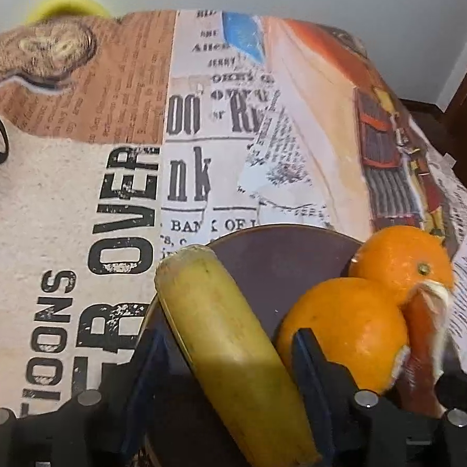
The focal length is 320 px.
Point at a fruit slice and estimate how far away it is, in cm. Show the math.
Pixel: (240, 371)
Opposite edges: (199, 383), (270, 342)
Size in pixels = sqrt((270 - 199)^2 + (383 - 342)^2) = 82 px
True size ≈ 3.3 cm
Distance from the camera = focal length * true size / size in pixels = 320 * 3.3 / 82 = 12.9 cm
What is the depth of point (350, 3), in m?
0.978
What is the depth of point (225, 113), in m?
0.275
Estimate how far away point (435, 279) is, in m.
0.150
